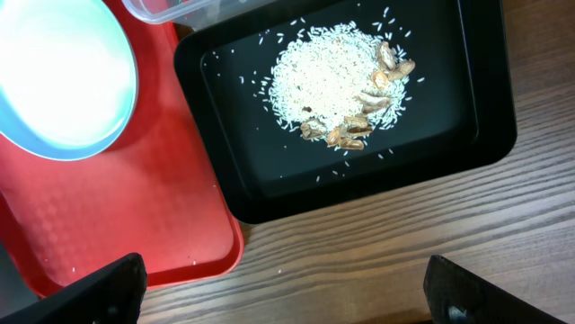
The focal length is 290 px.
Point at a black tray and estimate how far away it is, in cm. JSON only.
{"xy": [452, 135], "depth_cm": 28.8}
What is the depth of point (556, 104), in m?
0.273
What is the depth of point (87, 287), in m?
0.069
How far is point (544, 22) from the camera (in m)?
0.257
